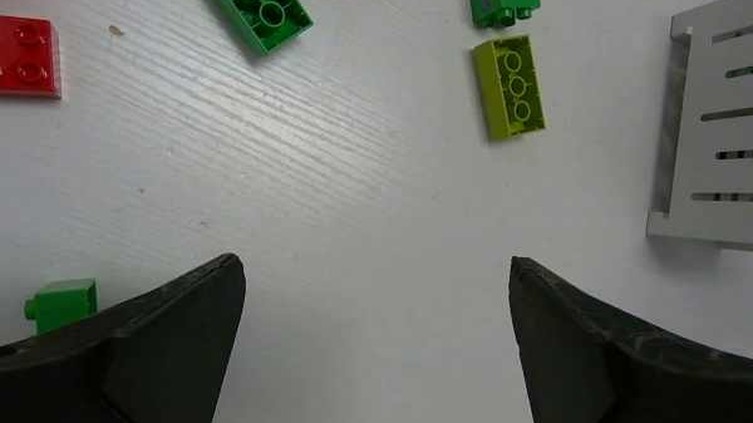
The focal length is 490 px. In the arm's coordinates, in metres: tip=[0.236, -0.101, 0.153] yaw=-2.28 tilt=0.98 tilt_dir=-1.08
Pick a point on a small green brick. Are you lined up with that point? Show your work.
Small green brick: pixel (62, 303)
Where the gripper would land if lowered straight down: (264, 242)
Error right in the picture ≈ -0.093 m
Error up in the picture ≈ -0.022 m
Picture right, in the arm's axes = (cos(yaw), sin(yaw)) = (cos(-2.28), sin(-2.28)) = (-0.651, -0.759)
Picture up, in the arm's axes = (-sin(yaw), cos(yaw)) = (0.759, -0.651)
Move = error right · picture right + error up · picture up = -0.093 · (-0.651, -0.759) + (-0.022) · (0.759, -0.651) = (0.044, 0.085) m
New position = tip + move = (0.236, -0.101) + (0.044, 0.085) = (0.280, -0.016) m
Distance to move = √(0.044² + 0.085²) = 0.096 m
Lined up (within 0.02 m)? 0.096 ≥ 0.02, so no
